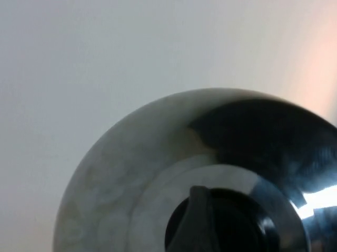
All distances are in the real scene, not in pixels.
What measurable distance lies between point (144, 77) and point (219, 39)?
101mm

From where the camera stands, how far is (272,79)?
1.345 feet

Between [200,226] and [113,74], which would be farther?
[113,74]

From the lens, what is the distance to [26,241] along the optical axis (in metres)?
0.426

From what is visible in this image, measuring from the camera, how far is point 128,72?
0.362 metres

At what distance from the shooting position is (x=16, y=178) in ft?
1.306

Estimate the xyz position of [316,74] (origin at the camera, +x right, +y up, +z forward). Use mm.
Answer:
(199, 75, 426)

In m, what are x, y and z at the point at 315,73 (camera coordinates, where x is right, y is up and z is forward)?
(0.197, 0.076, 0.425)

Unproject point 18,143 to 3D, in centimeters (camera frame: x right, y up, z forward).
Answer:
(-17.5, -1.6, 37.8)

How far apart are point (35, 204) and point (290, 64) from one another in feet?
1.233

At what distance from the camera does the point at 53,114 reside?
0.365 meters

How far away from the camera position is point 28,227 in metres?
0.422

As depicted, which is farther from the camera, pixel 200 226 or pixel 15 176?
pixel 15 176

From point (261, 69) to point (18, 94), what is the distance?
29.0 cm

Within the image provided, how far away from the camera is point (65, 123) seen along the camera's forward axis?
368mm

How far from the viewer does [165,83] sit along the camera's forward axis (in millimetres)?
374

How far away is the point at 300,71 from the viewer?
0.419 meters

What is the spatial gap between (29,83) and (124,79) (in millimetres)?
103

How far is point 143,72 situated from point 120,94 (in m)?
0.036

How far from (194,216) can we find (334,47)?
42.0 centimetres
